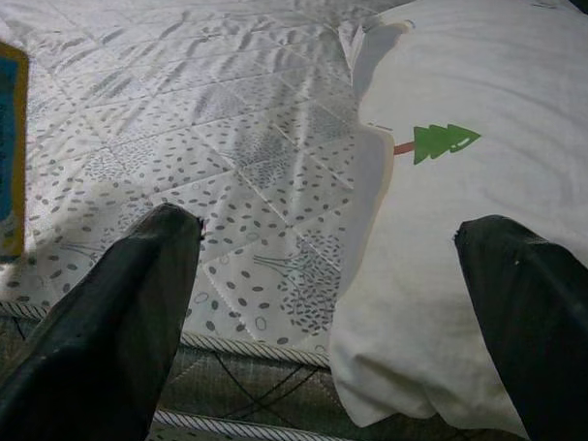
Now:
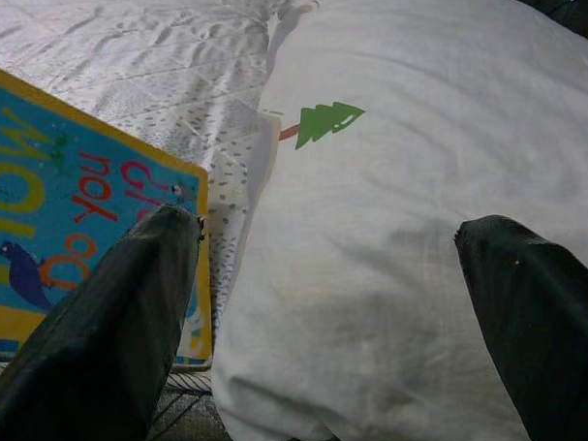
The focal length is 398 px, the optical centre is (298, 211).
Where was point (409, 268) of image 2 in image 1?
hidden
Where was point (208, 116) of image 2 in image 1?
[295, 121]
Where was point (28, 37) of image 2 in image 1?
[130, 40]
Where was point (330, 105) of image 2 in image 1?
[444, 126]
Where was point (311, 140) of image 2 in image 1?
[429, 157]
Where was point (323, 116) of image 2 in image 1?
[438, 136]
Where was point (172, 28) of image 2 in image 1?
[253, 33]
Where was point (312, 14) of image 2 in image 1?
[410, 35]
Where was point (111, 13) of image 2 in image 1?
[197, 17]
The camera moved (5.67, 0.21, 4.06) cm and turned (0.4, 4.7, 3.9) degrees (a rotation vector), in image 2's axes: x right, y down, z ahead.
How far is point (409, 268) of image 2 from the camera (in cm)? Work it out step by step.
Match in image 1: hidden, so can't triangulate
Estimated depth ≈ 17.6 cm
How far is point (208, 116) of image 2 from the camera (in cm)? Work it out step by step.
Match in image 1: (295, 121)
Lens distortion: small
Corrected for the turn = (295, 121) rotated by (-0.4, -4.7, -3.9) degrees = (256, 125)
Shift in x = 256 - 208 = 48 px
Pixels from centre = 256 - 298 = -42 px
Depth = (focal length * move right - pixels from centre * move ahead) / shift = (398 * 5.67 - (-42) * 4.06) / 48 = (2256.66 - (-170.52)) / 48 = 2427.18 / 48 = 50.6 cm
